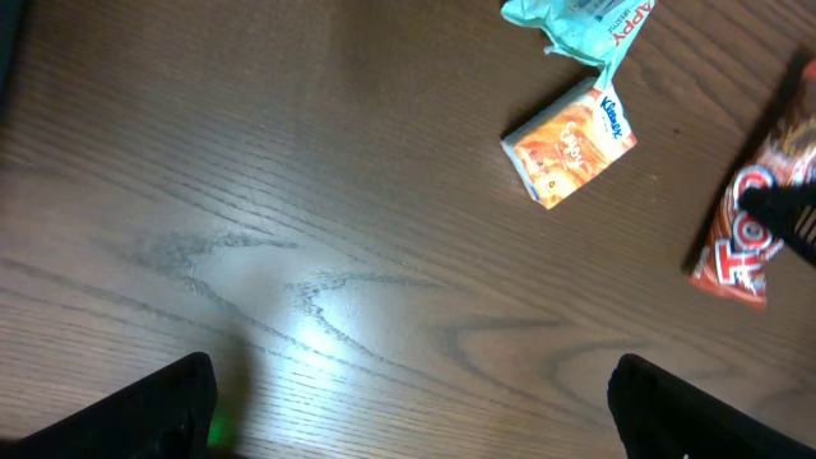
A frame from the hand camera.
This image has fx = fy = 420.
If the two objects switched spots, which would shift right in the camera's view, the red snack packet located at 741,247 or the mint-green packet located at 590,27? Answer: the mint-green packet
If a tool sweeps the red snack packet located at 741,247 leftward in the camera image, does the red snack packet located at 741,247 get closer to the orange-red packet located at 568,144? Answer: yes
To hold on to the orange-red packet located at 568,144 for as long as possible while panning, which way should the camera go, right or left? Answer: right
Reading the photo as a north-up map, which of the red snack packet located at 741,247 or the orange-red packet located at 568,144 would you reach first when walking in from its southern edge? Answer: the red snack packet
